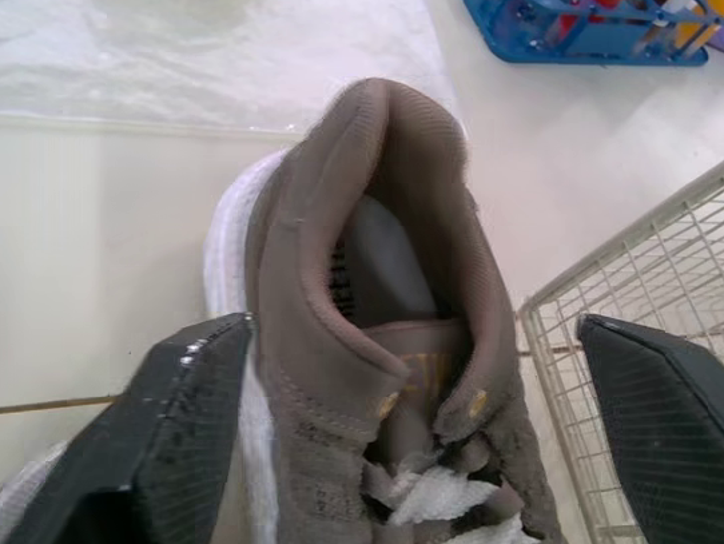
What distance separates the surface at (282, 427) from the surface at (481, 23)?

13.2in.

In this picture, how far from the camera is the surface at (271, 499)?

5.6in.

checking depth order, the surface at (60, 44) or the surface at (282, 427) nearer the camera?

The surface at (282, 427).

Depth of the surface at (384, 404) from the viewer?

4.9in.

